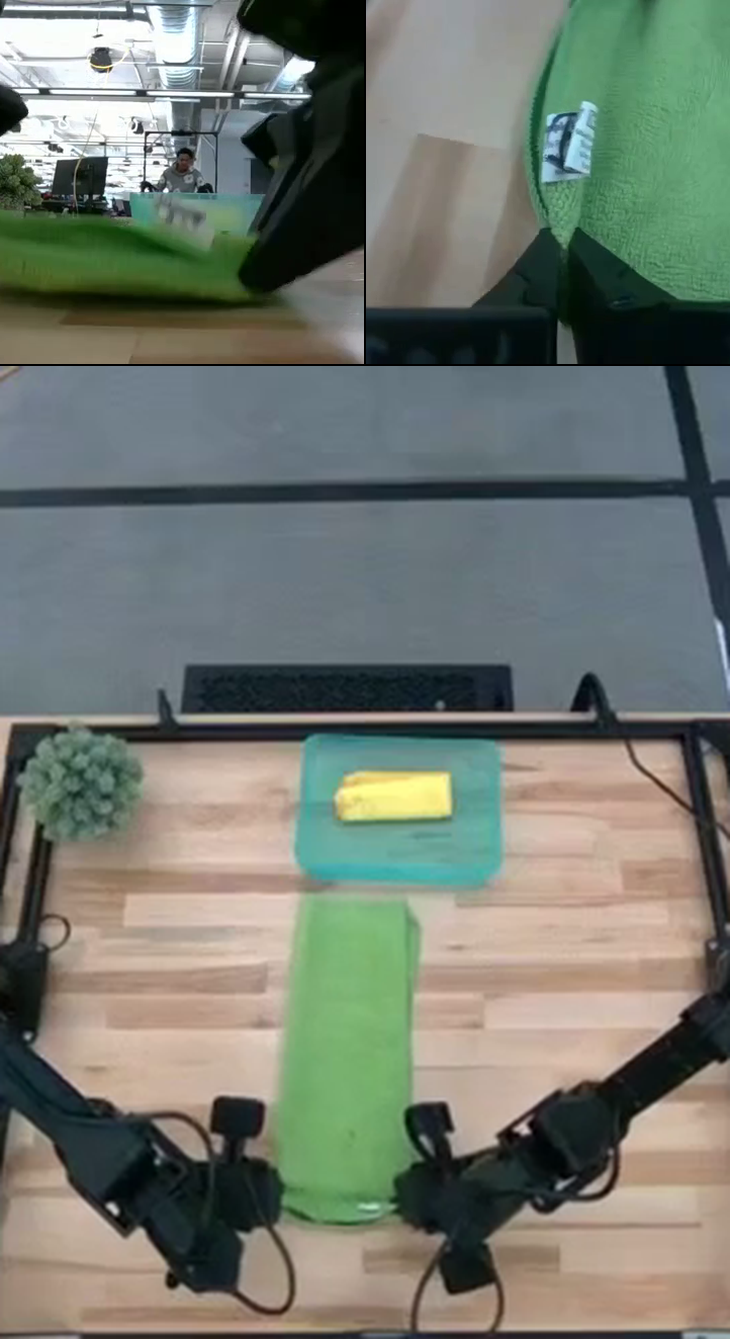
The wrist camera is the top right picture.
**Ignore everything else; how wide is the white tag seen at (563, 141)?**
Looks like 1.7 centimetres.

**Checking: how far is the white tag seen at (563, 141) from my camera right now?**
11.7 centimetres from the camera.

